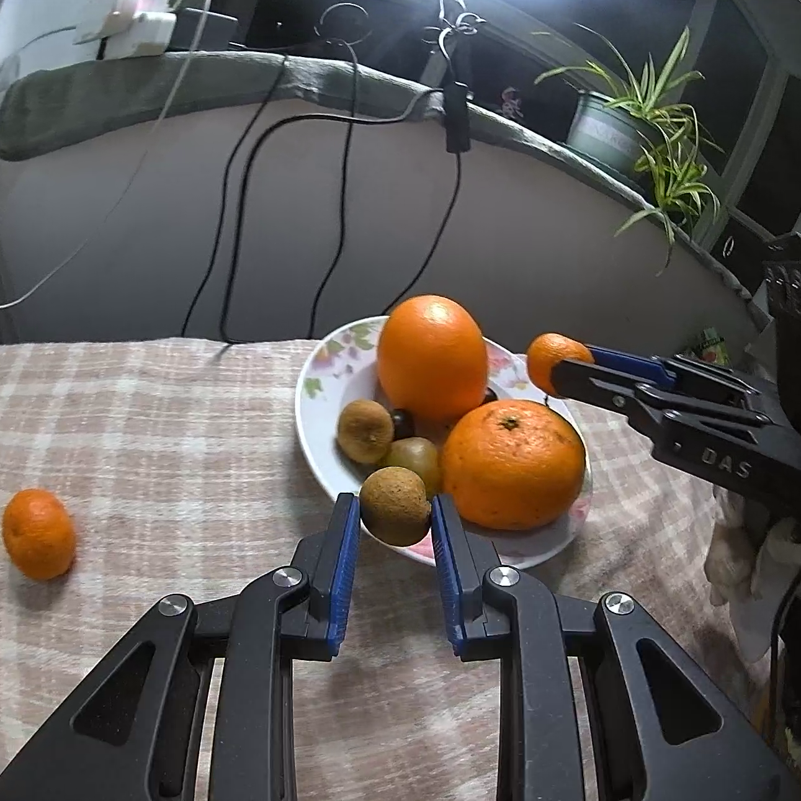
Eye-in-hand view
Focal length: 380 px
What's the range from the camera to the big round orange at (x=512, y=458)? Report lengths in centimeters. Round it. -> Approximately 16 cm.
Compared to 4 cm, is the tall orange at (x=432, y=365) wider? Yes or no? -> Yes.
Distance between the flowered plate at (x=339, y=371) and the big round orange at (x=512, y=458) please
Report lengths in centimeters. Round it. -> Approximately 11 cm.
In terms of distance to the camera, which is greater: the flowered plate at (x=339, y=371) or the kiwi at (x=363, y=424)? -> The flowered plate.
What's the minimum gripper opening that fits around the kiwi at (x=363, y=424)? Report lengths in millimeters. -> Approximately 26 mm.
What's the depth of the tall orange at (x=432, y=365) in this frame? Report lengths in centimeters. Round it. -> Approximately 19 cm.
